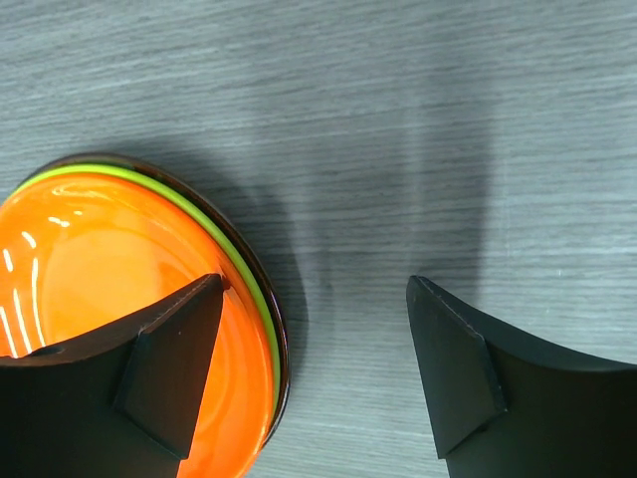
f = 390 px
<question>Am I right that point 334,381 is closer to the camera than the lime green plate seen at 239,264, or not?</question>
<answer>no</answer>
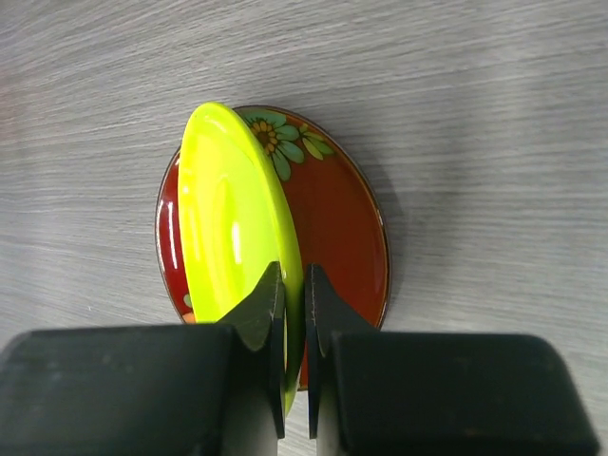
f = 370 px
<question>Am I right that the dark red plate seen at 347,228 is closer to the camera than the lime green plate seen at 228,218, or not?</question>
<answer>yes</answer>
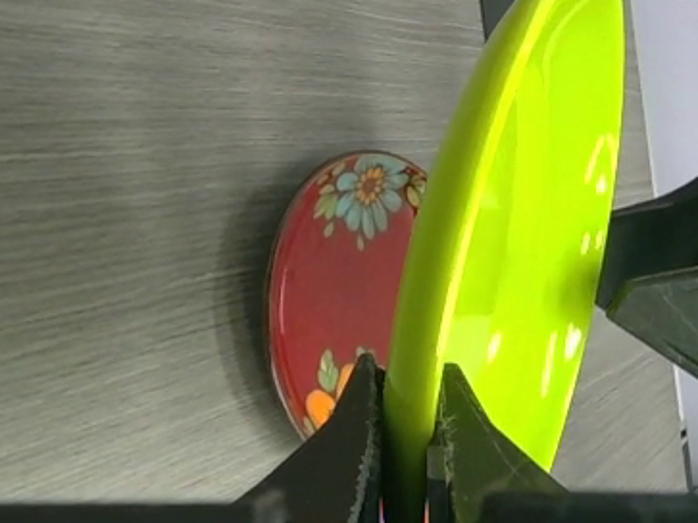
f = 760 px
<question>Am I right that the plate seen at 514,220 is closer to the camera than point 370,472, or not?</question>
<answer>no</answer>
